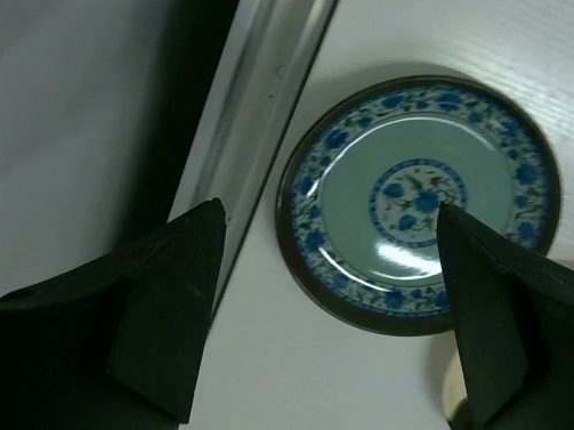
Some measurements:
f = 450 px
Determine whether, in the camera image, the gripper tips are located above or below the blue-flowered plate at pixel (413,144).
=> The gripper tips appear below the blue-flowered plate at pixel (413,144) in the camera image.
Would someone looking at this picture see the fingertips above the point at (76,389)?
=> Yes.
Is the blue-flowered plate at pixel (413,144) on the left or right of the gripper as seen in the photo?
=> My answer: right.
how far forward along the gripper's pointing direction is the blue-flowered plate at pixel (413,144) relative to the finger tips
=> The blue-flowered plate at pixel (413,144): 73 mm.
